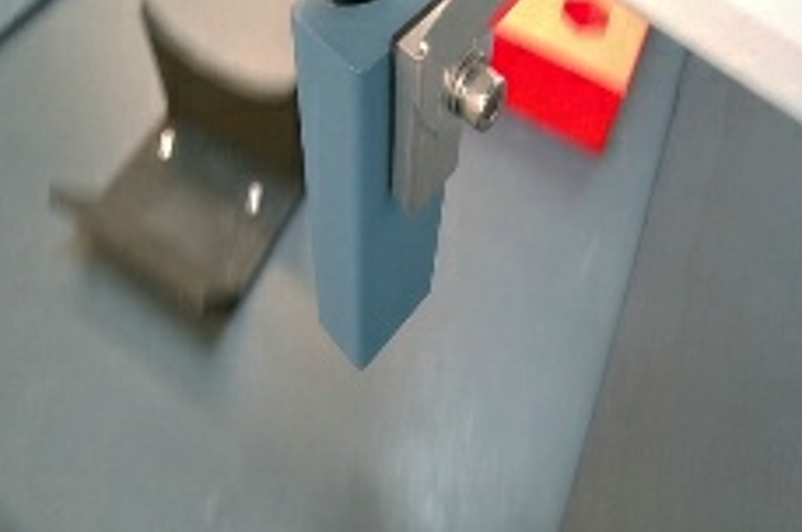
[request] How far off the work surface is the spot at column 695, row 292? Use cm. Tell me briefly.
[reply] Its height is 3.9 centimetres.
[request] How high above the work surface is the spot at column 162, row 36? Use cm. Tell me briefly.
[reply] Its height is 6.3 centimetres.
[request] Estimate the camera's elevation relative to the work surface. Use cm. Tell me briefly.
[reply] It's 29.1 centimetres up.
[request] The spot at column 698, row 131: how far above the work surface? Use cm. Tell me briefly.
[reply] It's 2.3 centimetres up.
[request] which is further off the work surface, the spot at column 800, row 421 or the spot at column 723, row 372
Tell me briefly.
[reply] It's the spot at column 800, row 421.
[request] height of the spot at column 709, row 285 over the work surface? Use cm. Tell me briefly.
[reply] It's 4.5 centimetres up.
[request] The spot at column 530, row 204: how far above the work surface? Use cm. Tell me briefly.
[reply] Its height is 0.0 centimetres.
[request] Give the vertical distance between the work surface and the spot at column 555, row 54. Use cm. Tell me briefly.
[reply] Its height is 4.9 centimetres.
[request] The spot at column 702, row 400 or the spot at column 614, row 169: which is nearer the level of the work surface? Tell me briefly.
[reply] The spot at column 614, row 169 is lower.
